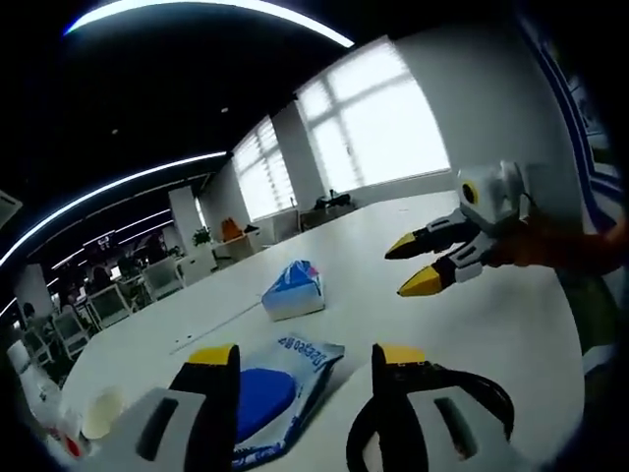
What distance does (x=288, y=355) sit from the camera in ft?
0.745

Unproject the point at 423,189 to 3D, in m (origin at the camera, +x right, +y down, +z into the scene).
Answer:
(1.174, -0.626, 1.865)

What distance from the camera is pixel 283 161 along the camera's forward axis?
10.463 ft

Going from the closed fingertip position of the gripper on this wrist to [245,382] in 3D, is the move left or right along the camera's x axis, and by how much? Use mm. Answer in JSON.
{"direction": "left", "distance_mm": 70}

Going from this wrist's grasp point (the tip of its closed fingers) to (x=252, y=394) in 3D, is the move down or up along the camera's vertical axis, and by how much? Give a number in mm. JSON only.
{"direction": "down", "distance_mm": 101}

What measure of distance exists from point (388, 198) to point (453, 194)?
109.2 cm

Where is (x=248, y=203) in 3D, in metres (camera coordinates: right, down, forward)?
(-1.365, -1.024, 4.363)

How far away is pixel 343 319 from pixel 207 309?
0.387 m

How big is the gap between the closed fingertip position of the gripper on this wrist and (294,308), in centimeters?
23.2

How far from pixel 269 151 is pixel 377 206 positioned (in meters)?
2.583

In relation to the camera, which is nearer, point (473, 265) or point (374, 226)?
point (473, 265)

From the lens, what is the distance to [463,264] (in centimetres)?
17.7

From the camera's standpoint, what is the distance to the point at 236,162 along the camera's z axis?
4246 mm

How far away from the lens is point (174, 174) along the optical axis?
3704mm

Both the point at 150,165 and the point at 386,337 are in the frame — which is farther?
the point at 150,165

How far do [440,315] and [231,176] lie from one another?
16.390 ft

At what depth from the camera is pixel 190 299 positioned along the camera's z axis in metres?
0.641

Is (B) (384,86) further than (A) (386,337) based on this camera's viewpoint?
Yes

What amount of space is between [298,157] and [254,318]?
2.961 meters

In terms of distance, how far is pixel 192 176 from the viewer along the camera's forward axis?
4.070 meters

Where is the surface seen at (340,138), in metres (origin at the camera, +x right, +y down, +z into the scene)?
(0.390, -1.428, 2.372)

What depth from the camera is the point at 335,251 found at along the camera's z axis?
0.712 m

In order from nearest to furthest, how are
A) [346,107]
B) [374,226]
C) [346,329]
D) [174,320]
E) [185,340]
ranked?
[346,329]
[185,340]
[174,320]
[374,226]
[346,107]

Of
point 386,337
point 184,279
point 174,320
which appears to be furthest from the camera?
point 184,279

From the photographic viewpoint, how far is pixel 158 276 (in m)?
1.956

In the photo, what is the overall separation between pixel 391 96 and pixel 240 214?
155.70 inches

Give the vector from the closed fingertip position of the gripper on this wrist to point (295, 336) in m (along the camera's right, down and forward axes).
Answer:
(-0.017, 0.064, 0.132)
